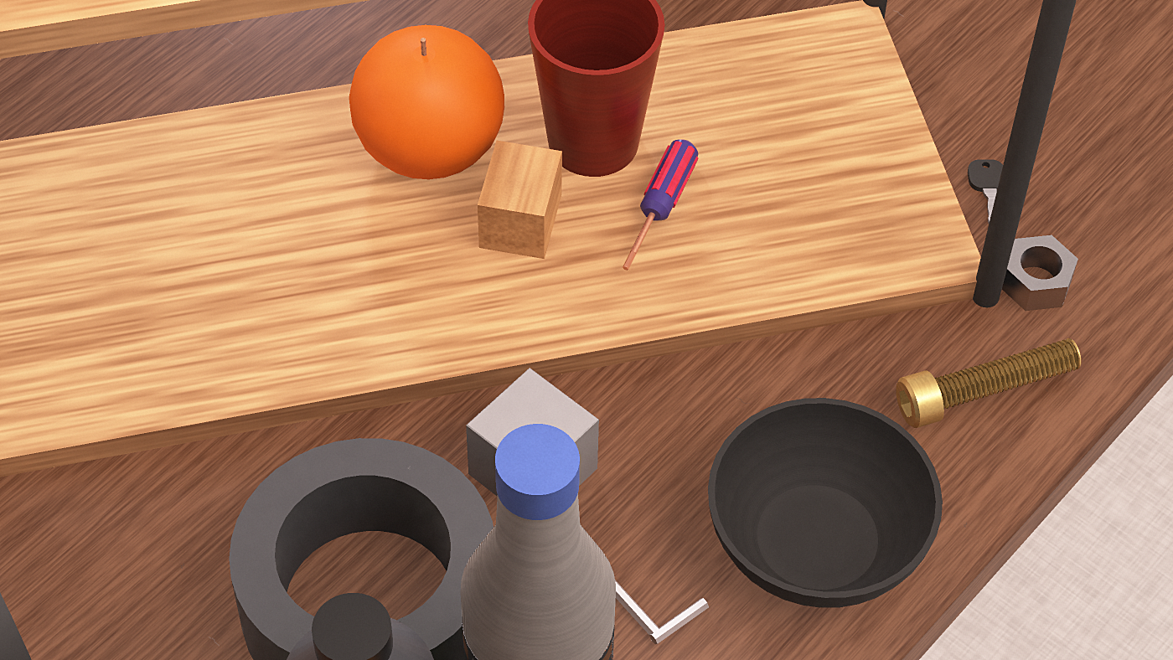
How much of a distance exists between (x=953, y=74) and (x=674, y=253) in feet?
0.655

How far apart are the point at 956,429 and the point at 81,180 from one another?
0.448 metres

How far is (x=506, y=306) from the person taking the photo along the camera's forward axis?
1159mm

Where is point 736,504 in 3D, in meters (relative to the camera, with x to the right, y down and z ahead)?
(0.068, 0.079, 1.095)

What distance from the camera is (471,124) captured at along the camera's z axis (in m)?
1.160

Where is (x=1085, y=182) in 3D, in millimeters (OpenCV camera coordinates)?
(254, -75, 1227)

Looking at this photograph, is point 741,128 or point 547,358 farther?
point 741,128

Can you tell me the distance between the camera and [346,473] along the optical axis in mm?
1063

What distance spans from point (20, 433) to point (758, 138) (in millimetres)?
394

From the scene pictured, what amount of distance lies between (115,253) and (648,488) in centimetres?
28.8

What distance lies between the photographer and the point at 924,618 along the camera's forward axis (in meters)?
1.079

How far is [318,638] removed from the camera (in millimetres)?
905

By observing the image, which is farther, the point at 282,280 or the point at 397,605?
the point at 282,280

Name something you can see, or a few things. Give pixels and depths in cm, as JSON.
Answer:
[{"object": "cup", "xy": [595, 100], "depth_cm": 114.7}, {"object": "block", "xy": [519, 199], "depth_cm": 115.4}]

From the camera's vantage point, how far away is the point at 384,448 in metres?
1.071

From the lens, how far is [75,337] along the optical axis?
3.756 ft

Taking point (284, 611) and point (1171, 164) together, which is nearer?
point (284, 611)

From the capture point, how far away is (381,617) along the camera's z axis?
91.0cm
